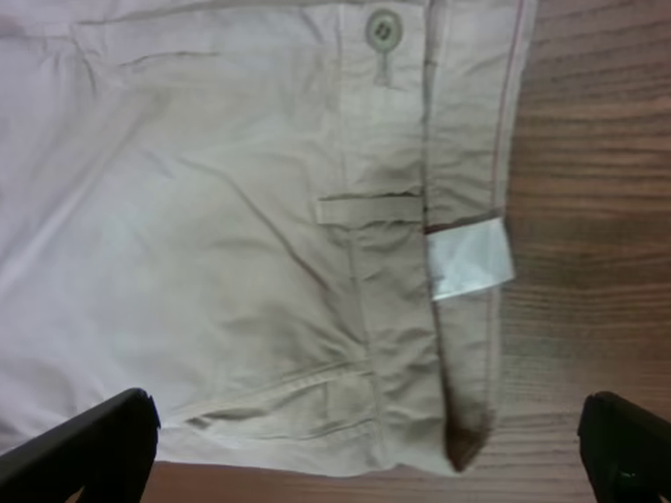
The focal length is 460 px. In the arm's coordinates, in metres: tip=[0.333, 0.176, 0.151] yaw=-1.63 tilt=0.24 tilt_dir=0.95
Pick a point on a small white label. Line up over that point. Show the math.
Small white label: pixel (470, 256)
Going straight down, the gripper lands at: (429, 227)
Offset right in the picture ≈ 0.023 m
Offset up in the picture ≈ -0.015 m
Picture right, in the arm's axes = (cos(yaw), sin(yaw)) = (cos(-1.63), sin(-1.63)) = (-0.059, -0.998)
Picture up, in the arm's axes = (-sin(yaw), cos(yaw)) = (0.998, -0.059)
Move = offset right × picture right + offset up × picture up = 0.023 × (-0.059, -0.998) + (-0.015) × (0.998, -0.059) = (-0.016, -0.022) m
Goal = tip + move = (0.333, 0.176) + (-0.016, -0.022) = (0.317, 0.154) m
Distance to move = √((-0.016)² + (-0.022)²) = 0.027 m
Lined up before moving (within 0.02 m)? 0.027 ≥ 0.02, so no
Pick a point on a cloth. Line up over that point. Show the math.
Cloth: pixel (206, 158)
Going straight down, the gripper lands at: (429, 227)
Offset right in the picture ≈ -0.130 m
Offset up in the picture ≈ 0.034 m
Picture right, in the arm's axes = (cos(yaw), sin(yaw)) = (cos(-1.63), sin(-1.63)) = (-0.059, -0.998)
Picture up, in the arm's axes = (-sin(yaw), cos(yaw)) = (0.998, -0.059)
Move = offset right × picture right + offset up × picture up = -0.130 × (-0.059, -0.998) + 0.034 × (0.998, -0.059) = (0.042, 0.128) m
Goal = tip + move = (0.333, 0.176) + (0.042, 0.128) = (0.375, 0.304) m
Distance to move = √(0.042² + 0.128²) = 0.135 m
Lined up before moving (within 0.02 m)? 0.135 ≥ 0.02, so no
